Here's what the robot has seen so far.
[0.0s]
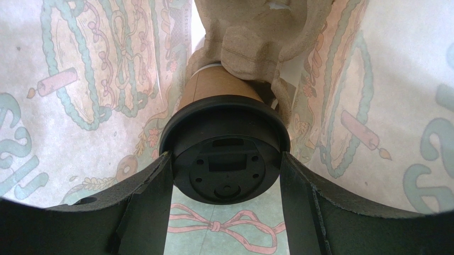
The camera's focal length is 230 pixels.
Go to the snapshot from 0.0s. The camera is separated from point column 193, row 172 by 13.7 cm.
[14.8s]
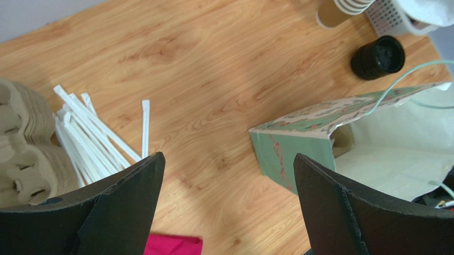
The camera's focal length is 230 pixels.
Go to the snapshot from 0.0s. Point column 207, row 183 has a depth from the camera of 14.4 cm.
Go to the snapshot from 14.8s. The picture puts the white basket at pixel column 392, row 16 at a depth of 53.6 cm.
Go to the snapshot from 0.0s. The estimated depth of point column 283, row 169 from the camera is 13.1 cm.
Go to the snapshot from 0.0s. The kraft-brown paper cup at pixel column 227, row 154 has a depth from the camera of 13.1 cm.
